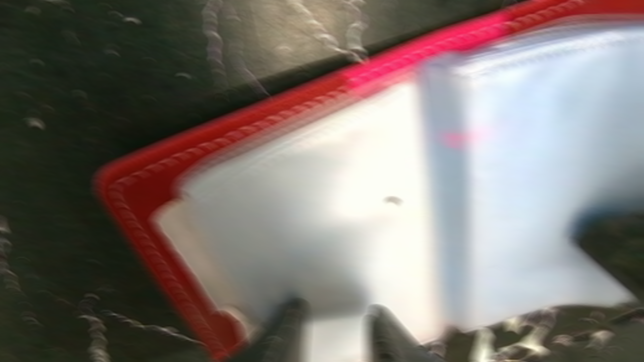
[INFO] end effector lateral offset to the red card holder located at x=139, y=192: Left 4.3 centimeters
